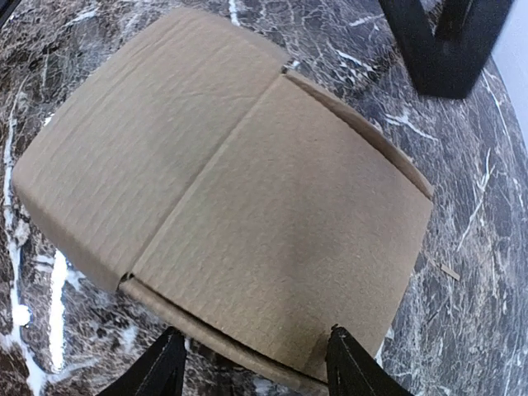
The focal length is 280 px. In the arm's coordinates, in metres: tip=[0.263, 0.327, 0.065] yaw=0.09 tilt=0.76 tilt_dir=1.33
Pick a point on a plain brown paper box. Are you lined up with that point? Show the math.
Plain brown paper box: at (211, 187)
Spot straight below the gripper: (257, 342)
Gap right in the image ≈ -0.018 m
Gap up in the image ≈ 0.054 m
Image right, in the arm's axes = (cos(yaw), sin(yaw)) = (cos(0.09), sin(0.09)) = (0.996, 0.090)
Image up, in the arm's axes = (-sin(yaw), cos(yaw)) = (-0.090, 0.996)
Move = gap right · image right + gap up · image up = -0.018 · (0.996, 0.090) + 0.054 · (-0.090, 0.996) = (-0.023, 0.052) m
Target = tip + move = (0.263, 0.327) + (-0.023, 0.052) = (0.240, 0.379) m
Distance to move = √((-0.023)² + 0.052²) = 0.057 m
Lined up (within 0.02 m)? 0.057 ≥ 0.02, so no
